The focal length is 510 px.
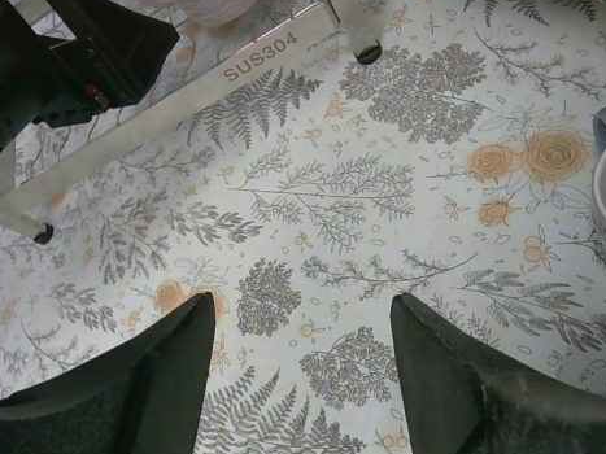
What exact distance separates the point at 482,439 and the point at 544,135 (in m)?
0.323

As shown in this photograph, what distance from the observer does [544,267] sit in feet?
1.043

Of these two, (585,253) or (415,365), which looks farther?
(585,253)

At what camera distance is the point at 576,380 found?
288mm

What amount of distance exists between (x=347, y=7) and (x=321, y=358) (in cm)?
26.5

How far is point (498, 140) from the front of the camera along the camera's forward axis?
362 mm

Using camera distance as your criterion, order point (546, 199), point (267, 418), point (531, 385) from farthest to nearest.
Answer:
point (267, 418), point (546, 199), point (531, 385)

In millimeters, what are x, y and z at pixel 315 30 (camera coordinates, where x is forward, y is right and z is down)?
(397, 10, -153)

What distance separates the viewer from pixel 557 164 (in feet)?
1.108

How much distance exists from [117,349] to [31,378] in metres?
0.452

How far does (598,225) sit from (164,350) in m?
0.227

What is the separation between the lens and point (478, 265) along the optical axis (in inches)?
13.24

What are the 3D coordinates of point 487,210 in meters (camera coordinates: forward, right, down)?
(0.347, 0.126, -0.011)

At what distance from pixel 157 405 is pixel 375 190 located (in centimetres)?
31.5

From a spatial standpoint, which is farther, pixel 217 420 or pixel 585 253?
pixel 217 420

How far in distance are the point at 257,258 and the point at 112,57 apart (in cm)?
18.2

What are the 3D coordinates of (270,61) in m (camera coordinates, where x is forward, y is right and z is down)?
(0.410, -0.026, -0.132)

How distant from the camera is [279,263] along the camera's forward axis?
0.404 metres

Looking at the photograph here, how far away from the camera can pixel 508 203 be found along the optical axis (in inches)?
13.50

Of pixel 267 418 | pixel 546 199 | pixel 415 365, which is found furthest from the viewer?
pixel 267 418

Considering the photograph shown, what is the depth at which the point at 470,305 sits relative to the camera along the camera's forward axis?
0.329 m

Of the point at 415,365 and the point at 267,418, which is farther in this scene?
the point at 267,418

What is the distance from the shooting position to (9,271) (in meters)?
0.548
